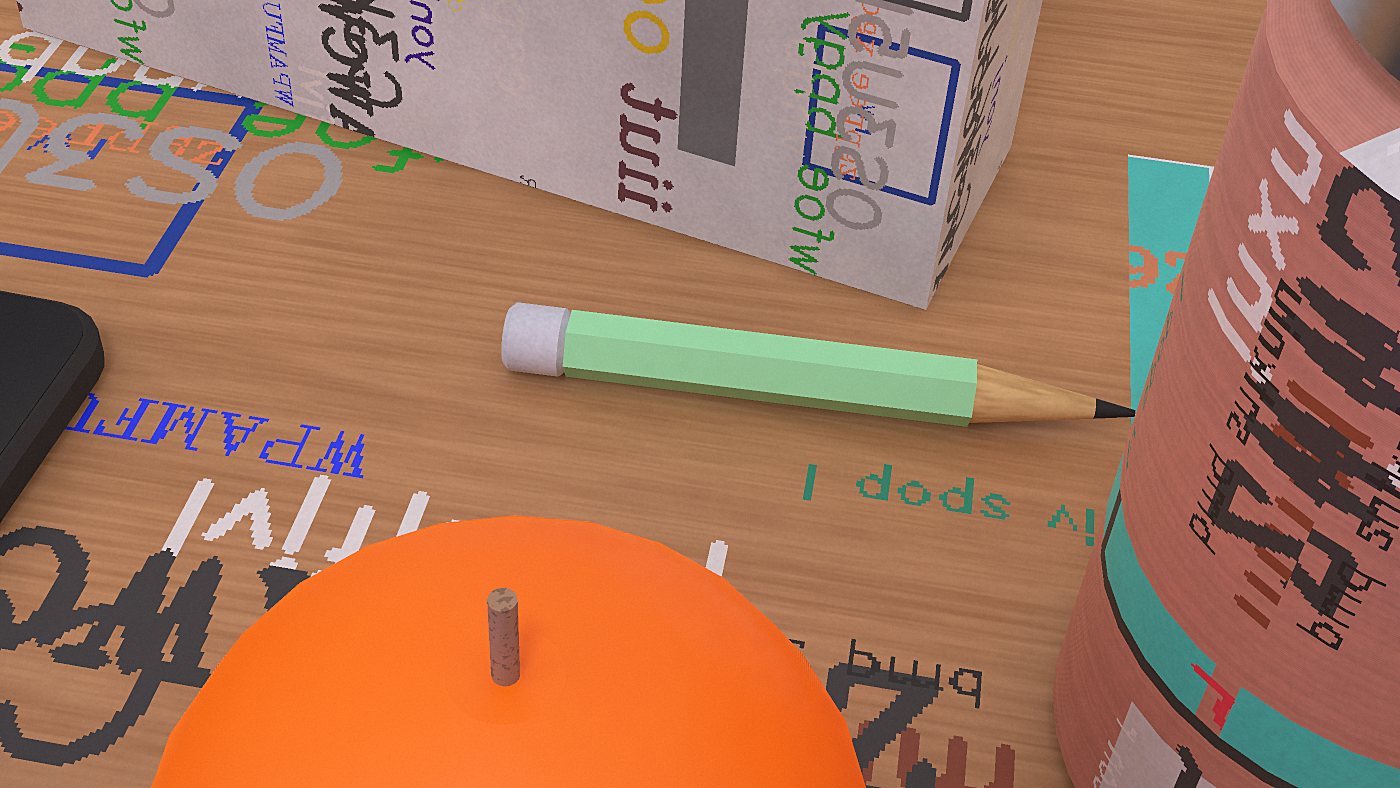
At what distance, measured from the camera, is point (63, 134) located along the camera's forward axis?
31.2 centimetres

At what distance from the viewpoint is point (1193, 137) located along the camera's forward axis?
1.082 feet

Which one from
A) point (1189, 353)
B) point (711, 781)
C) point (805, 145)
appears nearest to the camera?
point (711, 781)

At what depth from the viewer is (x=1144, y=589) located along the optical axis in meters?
0.189

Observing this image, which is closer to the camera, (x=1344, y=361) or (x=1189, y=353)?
(x=1344, y=361)

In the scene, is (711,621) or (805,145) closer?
(711,621)

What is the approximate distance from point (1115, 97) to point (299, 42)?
0.512ft

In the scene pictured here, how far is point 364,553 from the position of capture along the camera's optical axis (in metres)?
0.170

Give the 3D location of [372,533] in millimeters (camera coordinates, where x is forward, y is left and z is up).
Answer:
(248, 47, -20)

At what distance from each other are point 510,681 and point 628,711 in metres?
0.010

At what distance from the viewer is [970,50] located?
0.253 metres

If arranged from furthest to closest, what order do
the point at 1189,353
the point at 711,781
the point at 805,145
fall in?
the point at 805,145 > the point at 1189,353 > the point at 711,781

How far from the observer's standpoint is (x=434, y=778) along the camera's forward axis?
0.142 m

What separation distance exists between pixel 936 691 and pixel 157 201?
0.161 m

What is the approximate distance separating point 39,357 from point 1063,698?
0.157 meters

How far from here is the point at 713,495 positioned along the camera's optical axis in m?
0.256

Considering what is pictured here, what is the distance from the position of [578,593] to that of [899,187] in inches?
5.29

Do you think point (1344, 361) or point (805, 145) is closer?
point (1344, 361)

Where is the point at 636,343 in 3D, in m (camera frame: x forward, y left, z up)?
(0.265, 0.010, 0.008)

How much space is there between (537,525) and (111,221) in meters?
0.157

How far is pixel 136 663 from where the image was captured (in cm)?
22.9

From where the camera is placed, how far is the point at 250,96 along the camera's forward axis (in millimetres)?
321

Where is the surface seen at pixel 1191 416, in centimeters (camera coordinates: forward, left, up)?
(17.4, -5.0, -0.2)
